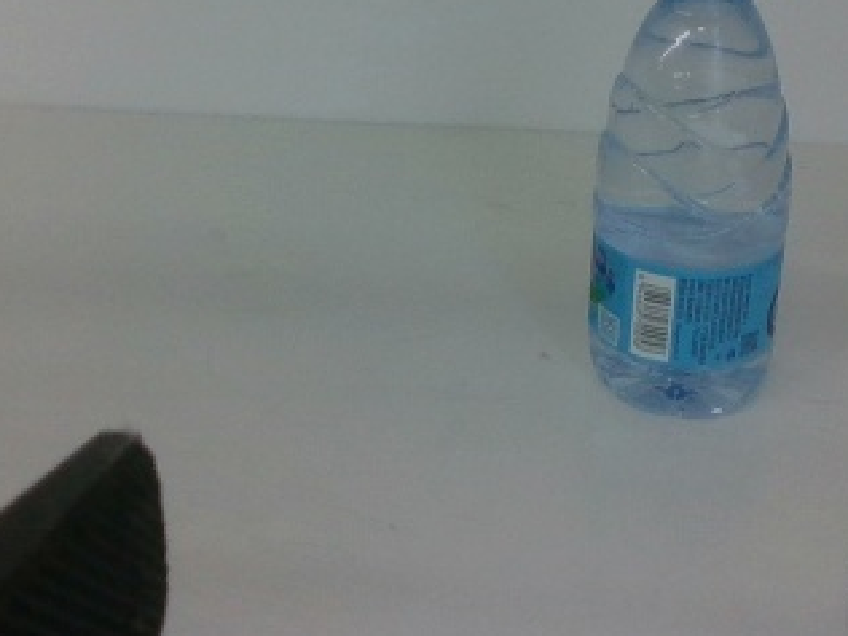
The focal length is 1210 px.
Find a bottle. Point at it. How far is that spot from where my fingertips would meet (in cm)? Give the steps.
Where the fingertips would meet: at (513, 521), depth: about 11.9 cm
Bottle: at (691, 183), depth: about 38.3 cm
Ahead = object depth - fingertip depth = 38.3 - 11.9 = 26.4 cm
Right of the fingertips: about 7.2 cm
Down from the fingertips: about -3.5 cm
Distance = sqrt(ahead^2 + right^2 + down^2) = sqrt(26.4^2 + 7.2^2 + (-3.5)^2) = 27.6 cm
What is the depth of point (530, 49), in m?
0.63
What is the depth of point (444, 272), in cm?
51.6
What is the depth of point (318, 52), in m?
0.65
